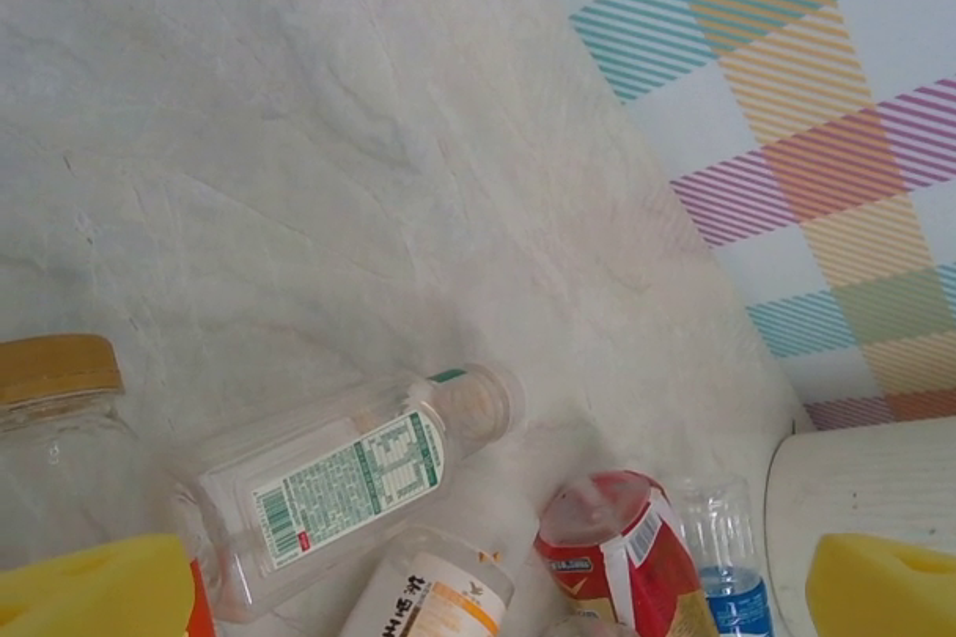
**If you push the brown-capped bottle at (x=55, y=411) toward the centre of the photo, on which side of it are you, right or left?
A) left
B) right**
A) left

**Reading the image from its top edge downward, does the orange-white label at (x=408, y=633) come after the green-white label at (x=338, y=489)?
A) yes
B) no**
A) yes

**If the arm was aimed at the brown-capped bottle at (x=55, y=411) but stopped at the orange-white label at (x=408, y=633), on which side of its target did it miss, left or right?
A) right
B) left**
A) right

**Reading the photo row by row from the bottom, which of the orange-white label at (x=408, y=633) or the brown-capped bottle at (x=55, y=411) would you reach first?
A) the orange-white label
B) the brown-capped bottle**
A) the orange-white label

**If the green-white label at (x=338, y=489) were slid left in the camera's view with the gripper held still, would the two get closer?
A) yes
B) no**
B) no

